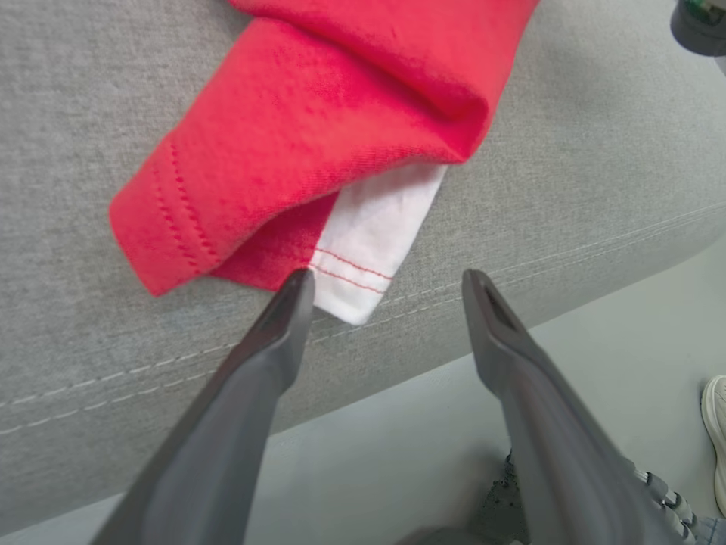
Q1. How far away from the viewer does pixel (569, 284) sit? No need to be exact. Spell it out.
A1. twenty centimetres

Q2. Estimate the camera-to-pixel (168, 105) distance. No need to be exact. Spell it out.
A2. ten centimetres

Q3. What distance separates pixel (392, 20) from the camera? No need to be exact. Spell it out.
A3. ten centimetres

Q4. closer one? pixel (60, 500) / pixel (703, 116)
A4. pixel (60, 500)

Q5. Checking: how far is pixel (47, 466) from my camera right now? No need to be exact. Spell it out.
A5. ten centimetres

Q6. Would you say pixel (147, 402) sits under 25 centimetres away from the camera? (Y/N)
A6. Y

